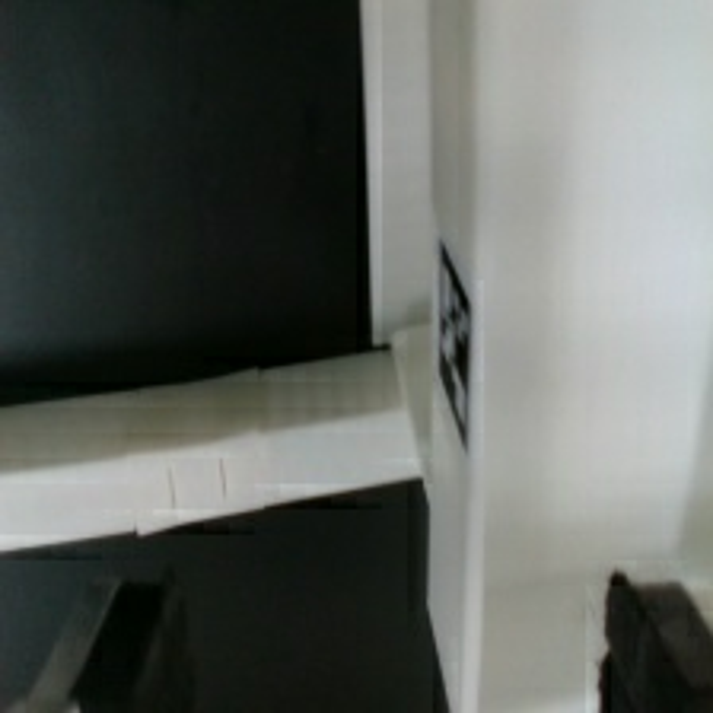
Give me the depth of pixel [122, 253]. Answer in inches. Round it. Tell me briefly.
Measured from the camera, pixel [122, 253] is 8 inches away.
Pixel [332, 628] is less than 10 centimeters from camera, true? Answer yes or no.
no
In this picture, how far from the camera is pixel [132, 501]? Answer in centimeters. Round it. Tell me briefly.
Looking through the camera, pixel [132, 501] is about 20 centimeters away.
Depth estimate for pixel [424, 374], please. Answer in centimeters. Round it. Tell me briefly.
Pixel [424, 374] sits 22 centimeters from the camera.
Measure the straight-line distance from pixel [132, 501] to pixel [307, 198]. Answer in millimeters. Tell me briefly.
The straight-line distance between pixel [132, 501] and pixel [307, 198] is 97 millimeters.
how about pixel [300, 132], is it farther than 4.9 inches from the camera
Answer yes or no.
yes
